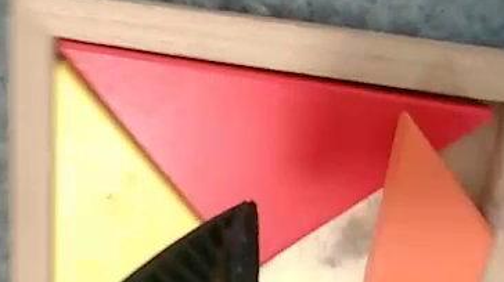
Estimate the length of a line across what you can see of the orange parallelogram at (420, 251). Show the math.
Physical span ≈ 2.7 cm
Opposite edges: (371, 241), (485, 265)
Span in the image = √((485 - 371)² + (265 - 241)²) = 116 px
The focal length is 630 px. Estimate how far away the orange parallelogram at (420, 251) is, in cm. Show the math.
Distance = focal length · physical span / span in the image = 630 · 2.7 / 116 = 14.7 cm
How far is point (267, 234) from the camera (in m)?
0.147
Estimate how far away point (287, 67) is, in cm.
13.7
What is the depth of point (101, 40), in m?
0.139
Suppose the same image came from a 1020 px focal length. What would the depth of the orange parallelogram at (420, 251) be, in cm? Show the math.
Distance = focal length · physical span / span in the image = 1020 · 2.7 / 116 = 23.7 cm
